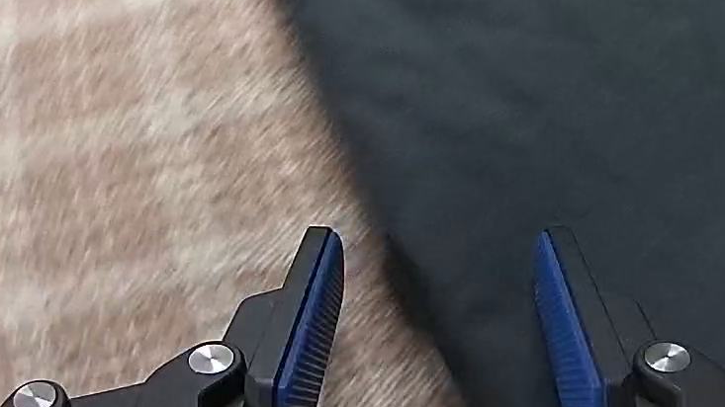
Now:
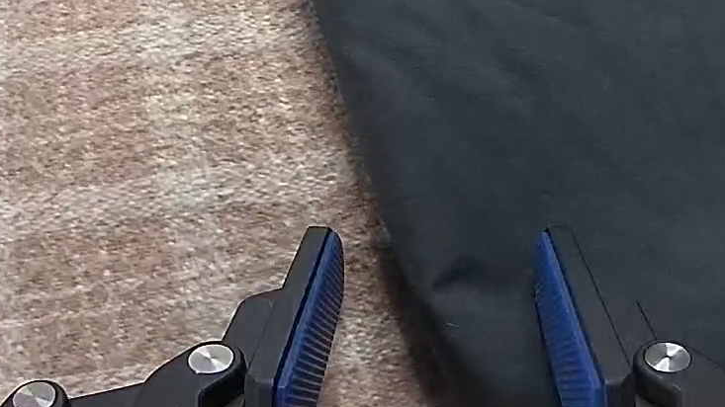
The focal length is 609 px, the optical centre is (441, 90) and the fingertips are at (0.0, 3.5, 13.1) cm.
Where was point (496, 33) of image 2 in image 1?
[490, 62]
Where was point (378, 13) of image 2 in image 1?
[369, 62]
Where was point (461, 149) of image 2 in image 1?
[461, 186]
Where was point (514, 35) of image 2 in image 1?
[510, 61]
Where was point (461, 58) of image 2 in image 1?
[455, 94]
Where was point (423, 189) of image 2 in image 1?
[427, 234]
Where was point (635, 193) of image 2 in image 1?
[643, 206]
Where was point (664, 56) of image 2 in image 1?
[669, 60]
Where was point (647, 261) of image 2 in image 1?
[659, 273]
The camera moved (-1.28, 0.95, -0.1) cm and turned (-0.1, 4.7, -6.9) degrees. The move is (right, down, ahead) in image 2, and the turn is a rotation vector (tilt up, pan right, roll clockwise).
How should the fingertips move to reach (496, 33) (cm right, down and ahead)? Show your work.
In image 1: (490, 62)
Lens distortion: small
Without the rotation = (490, 62) rotated by (0.1, -4.7, 6.9) degrees = (443, 64)
Disparity in x = 443 - 496 = -53 px
Pixels from centre = 443 - 441 = 2 px
Depth = (focal length * move right - pixels from centre * move ahead) / disparity = (609 * (-1.28) - 2 * (-0.1)) / (-53) = (-779.52 - (-0.2)) / (-53) = -779.32 / (-53) = 14.7 cm
Right of the camera = (x - centre x) * depth / focal length = (496 - 441) * 14.7 / 609 = 1.3 cm
Down from the camera = (y - centre y) * depth / focal length = (33 - 90) * 14.7 / 609 = -1.4 cm
Offset = (right, down, depth) - fingertips = (1.3, -1.4, 14.7) - (0.0, 3.5, 13.1) = (1.3, -4.9, 1.6) cm
Between the fingers? no
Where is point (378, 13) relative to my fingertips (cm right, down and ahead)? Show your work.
In image 1: (369, 62)
Lens distortion: small
Without the rotation = (369, 62) rotated by (0.1, -4.7, 6.9) degrees = (322, 49)
Disparity in x = 322 - 378 = -56 px
Pixels from centre = 322 - 441 = -119 px
Depth = (focal length * move right - pixels from centre * move ahead) / disparity = (609 * (-1.28) - (-119) * (-0.1)) / (-56) = (-779.52 - 11.9) / (-56) = -791.42 / (-56) = 14.1 cm
Right of the camera = (x - centre x) * depth / focal length = (378 - 441) * 14.1 / 609 = -1.5 cm
Down from the camera = (y - centre y) * depth / focal length = (13 - 90) * 14.1 / 609 = -1.8 cm
Offset = (right, down, depth) - fingertips = (-1.5, -1.8, 14.1) - (0.0, 3.5, 13.1) = (-1.5, -5.3, 1.0) cm
Between the fingers? no
